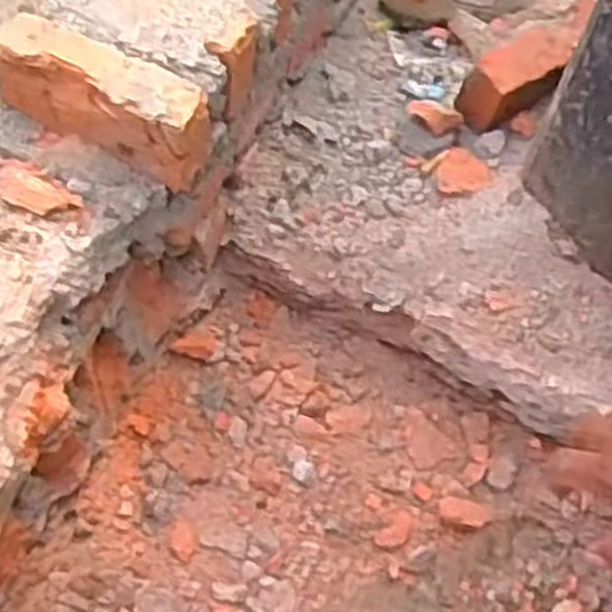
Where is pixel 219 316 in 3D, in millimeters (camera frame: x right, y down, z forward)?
(-79, 9, 823)

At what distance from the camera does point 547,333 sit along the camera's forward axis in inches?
28.76

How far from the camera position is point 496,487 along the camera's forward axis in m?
0.795

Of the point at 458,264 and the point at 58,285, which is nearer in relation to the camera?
the point at 58,285

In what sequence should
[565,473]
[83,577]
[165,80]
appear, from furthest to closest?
[83,577]
[165,80]
[565,473]

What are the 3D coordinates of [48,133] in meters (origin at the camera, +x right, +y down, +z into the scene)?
(-0.187, -0.125, 0.641)

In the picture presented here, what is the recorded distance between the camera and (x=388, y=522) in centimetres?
78.0

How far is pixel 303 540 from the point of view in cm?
76.4

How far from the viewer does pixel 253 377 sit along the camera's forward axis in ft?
2.664

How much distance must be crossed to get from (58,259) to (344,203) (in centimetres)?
27.8

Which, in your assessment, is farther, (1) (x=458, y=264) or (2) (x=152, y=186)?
(1) (x=458, y=264)

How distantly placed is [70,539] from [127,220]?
0.271 m

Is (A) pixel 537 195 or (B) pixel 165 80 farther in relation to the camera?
(A) pixel 537 195

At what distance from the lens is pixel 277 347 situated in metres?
0.824

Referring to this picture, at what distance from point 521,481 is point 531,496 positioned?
0.015 m

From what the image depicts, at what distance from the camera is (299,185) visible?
2.611ft

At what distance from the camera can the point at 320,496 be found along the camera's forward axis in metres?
0.784

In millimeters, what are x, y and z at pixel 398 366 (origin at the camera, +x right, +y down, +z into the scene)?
(83, 54, 827)

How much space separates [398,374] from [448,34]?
328mm

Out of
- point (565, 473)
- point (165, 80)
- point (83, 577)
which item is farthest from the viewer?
point (83, 577)

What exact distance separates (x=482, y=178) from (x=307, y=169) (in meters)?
0.152

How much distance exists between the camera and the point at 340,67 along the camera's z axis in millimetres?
854

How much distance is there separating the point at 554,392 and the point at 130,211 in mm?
359
